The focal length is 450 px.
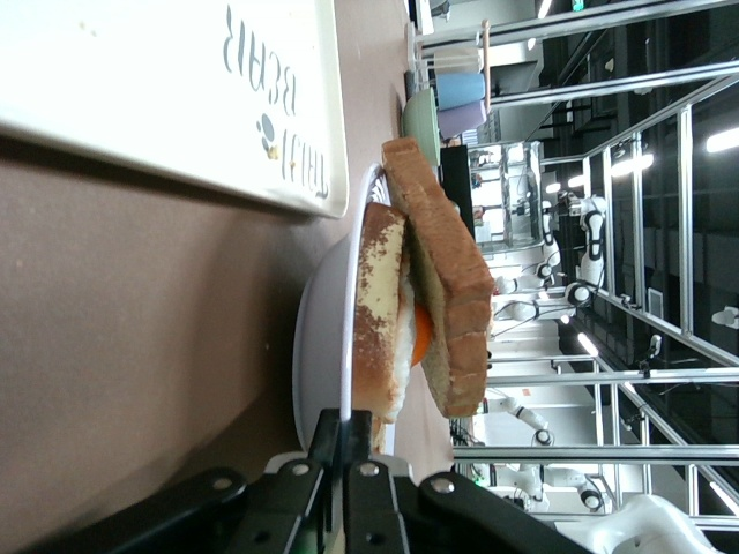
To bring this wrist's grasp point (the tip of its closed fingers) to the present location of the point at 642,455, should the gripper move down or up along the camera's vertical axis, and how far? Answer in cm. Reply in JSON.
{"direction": "down", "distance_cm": 42.9}

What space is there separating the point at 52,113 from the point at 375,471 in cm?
11.7

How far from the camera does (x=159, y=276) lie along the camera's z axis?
138 millimetres

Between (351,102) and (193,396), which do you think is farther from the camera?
(351,102)

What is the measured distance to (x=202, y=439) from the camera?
0.501 feet

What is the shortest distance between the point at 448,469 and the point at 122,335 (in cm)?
115.6

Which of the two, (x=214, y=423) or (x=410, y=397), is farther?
(x=410, y=397)

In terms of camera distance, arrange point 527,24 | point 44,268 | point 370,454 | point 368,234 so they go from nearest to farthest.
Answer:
point 44,268 < point 370,454 < point 368,234 < point 527,24

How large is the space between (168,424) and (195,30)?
0.139m

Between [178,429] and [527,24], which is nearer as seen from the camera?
[178,429]

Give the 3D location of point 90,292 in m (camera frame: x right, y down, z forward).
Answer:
(-0.071, 0.003, 0.112)

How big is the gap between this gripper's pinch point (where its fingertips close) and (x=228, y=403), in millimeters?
48

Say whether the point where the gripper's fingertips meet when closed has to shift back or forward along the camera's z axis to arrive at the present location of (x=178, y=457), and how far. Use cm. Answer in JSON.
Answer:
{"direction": "back", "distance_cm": 2.5}

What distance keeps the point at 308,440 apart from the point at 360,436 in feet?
0.141

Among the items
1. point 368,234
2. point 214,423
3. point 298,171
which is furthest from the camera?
point 298,171

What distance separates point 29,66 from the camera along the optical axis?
0.098 meters

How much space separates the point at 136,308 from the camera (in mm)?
127

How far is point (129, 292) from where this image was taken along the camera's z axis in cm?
12.5

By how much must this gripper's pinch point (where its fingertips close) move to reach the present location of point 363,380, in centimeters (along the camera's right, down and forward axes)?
(0.7, -2.6, 0.2)

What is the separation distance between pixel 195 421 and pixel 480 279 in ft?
0.366

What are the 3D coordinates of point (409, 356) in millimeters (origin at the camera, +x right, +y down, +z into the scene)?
(15, 31, 185)

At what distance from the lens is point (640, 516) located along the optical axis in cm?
62.6

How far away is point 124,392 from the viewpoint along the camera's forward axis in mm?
120

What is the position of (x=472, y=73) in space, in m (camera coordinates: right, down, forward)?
(0.229, -0.480, 1.022)

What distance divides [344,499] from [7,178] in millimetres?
104

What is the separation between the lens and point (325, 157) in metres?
0.311

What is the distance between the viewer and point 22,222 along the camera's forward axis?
96mm
